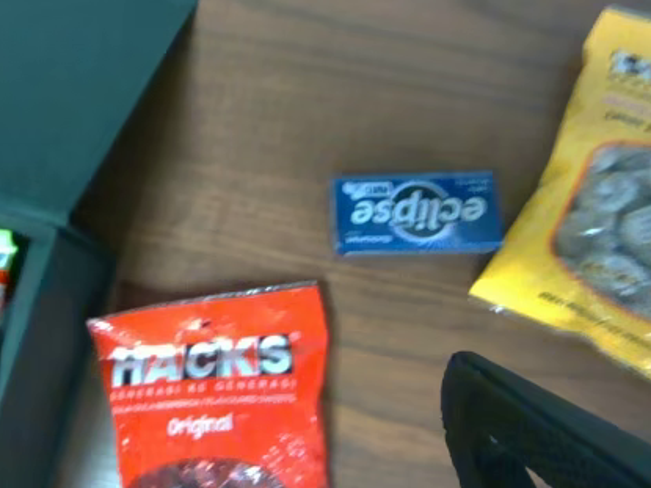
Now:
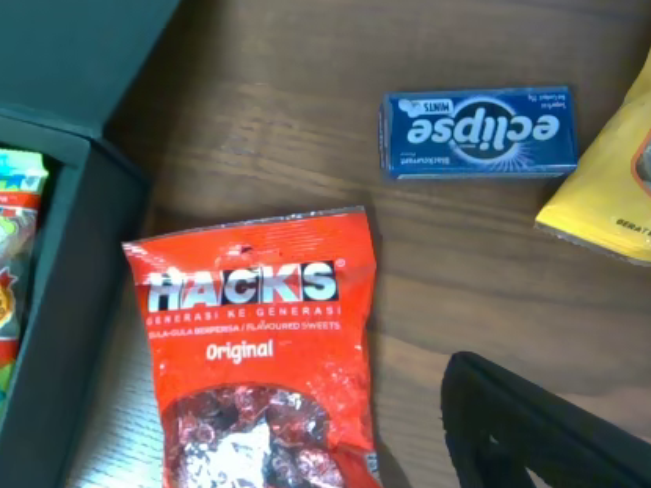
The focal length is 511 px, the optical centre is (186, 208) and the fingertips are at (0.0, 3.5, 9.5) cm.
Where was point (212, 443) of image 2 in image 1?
out of view
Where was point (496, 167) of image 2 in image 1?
[432, 244]
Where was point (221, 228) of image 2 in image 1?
[182, 303]
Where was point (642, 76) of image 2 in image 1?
[551, 163]
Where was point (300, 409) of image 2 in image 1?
[258, 483]
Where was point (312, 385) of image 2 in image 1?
[270, 458]
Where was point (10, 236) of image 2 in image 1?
out of view
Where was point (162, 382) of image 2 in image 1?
[125, 458]
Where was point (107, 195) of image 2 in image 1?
[73, 273]
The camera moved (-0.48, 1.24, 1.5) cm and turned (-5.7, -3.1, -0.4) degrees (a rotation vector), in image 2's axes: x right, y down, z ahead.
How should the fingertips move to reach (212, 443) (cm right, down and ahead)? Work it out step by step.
Same point in image 1: out of view, so can't triangulate
Estimated depth ~ 21.5 cm
Right of the camera = (x - centre x) * depth / focal length = (212 - 186) * 21.5 / 511 = 1.1 cm
Down from the camera = (y - centre y) * depth / focal length = (443 - 208) * 21.5 / 511 = 9.9 cm
From the fingertips = (right, down, depth) - fingertips = (1.1, 9.9, 21.5) - (0.0, 3.5, 9.5) = (1.1, 6.4, 12.0) cm
Between the fingers? no
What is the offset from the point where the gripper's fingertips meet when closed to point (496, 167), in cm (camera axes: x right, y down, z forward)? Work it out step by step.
Same point in image 1: (432, 244)
Lens distortion: small
Without the rotation = (432, 244) rotated by (5.7, 3.1, 0.4) degrees = (466, 195)
Shift in x = 466 - 496 = -30 px
Pixels from centre = 466 - 186 = 280 px
Depth = (focal length * move right - pixels from centre * move ahead) / shift = (511 * (-0.48) - 280 * 1.5) / (-30) = (-245.28 - 420) / (-30) = -665.28 / (-30) = 22.2 cm
Right of the camera = (x - centre x) * depth / focal length = (496 - 186) * 22.2 / 511 = 13.5 cm
Down from the camera = (y - centre y) * depth / focal length = (167 - 208) * 22.2 / 511 = -1.8 cm
From the fingertips = (right, down, depth) - fingertips = (13.5, -1.8, 22.2) - (0.0, 3.5, 9.5) = (13.5, -5.3, 12.7) cm
Between the fingers? no
